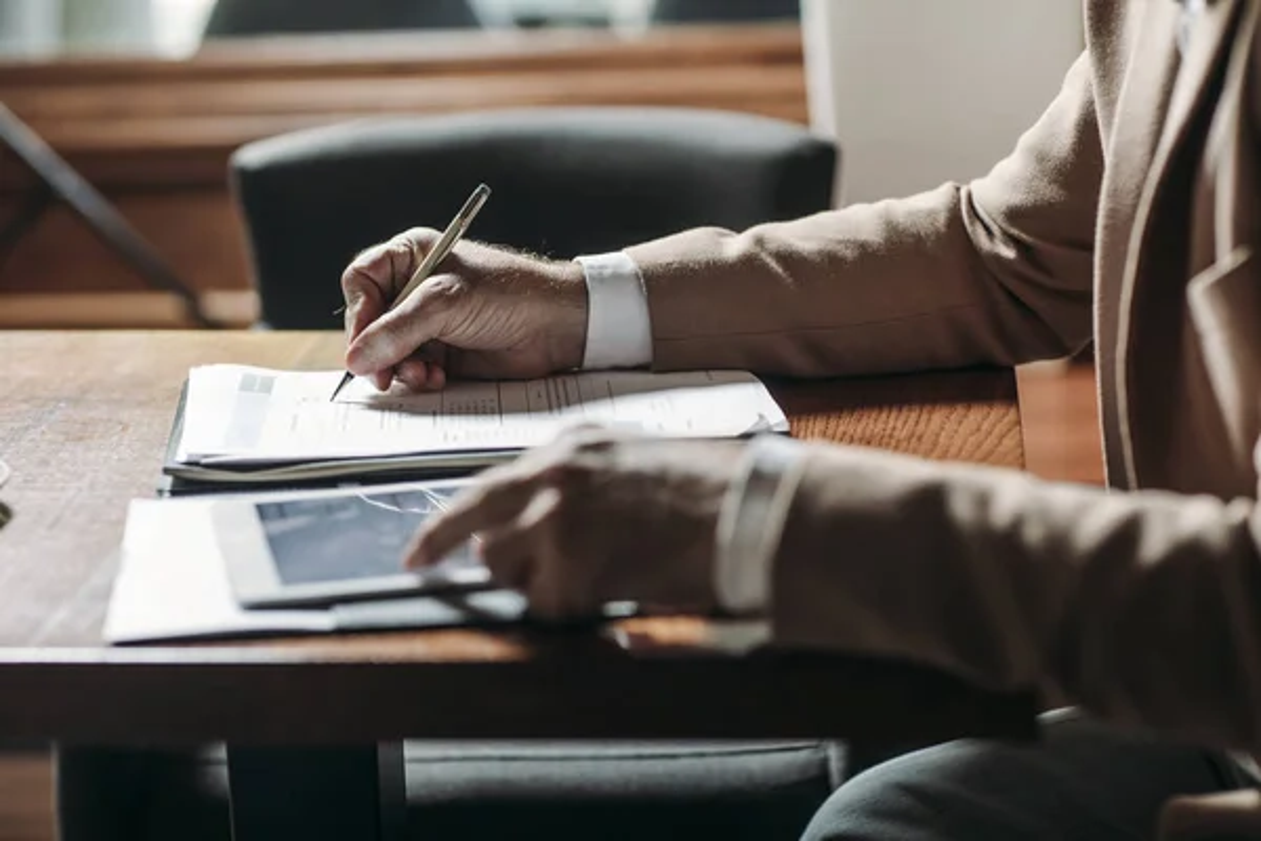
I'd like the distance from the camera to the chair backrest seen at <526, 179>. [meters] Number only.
1.816
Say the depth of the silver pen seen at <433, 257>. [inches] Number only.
52.4
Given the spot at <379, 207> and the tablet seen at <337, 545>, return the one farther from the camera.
spot at <379, 207>
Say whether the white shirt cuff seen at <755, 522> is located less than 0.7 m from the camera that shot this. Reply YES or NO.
NO
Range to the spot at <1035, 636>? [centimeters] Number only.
101.2
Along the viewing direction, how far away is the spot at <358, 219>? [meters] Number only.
1.822
